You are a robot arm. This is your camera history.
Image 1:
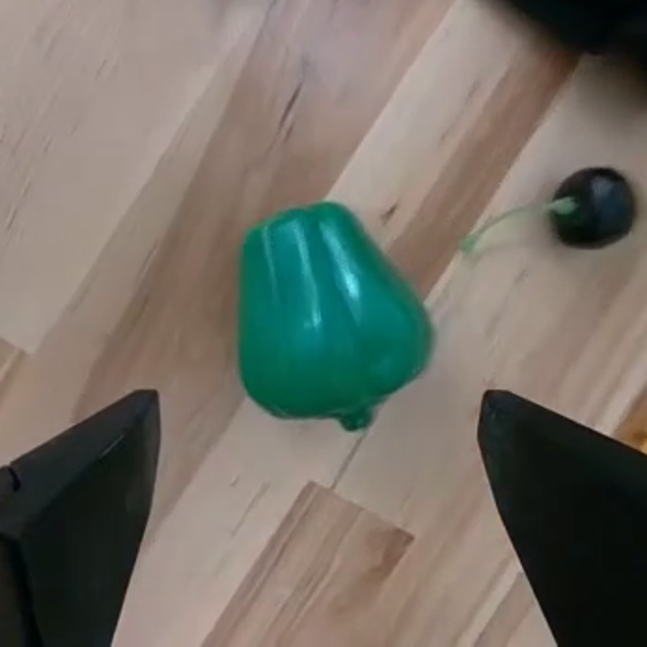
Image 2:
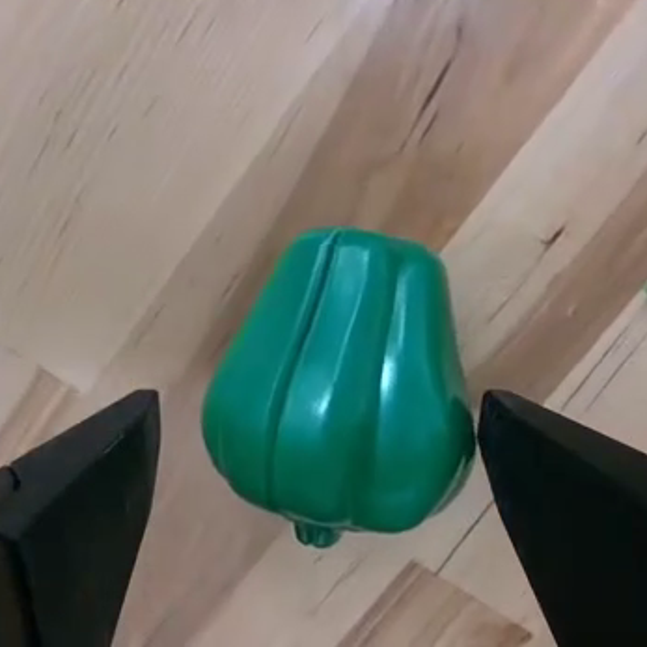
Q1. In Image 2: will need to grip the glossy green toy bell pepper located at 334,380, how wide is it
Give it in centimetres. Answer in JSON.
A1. {"value_cm": 4}

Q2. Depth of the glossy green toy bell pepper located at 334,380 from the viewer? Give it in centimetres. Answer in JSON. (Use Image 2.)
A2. {"value_cm": 10}

